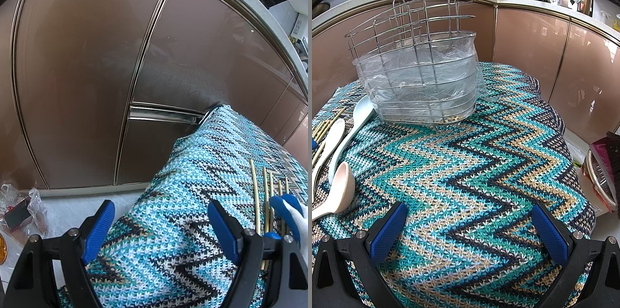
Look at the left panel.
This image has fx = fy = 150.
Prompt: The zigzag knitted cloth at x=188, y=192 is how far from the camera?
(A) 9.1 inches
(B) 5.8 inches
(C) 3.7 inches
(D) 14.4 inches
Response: B

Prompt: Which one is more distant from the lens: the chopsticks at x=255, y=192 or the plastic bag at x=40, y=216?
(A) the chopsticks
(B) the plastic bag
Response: B

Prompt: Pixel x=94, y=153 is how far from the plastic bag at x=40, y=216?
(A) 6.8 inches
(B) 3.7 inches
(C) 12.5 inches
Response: C

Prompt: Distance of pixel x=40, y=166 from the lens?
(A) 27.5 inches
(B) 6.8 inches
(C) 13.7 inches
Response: C

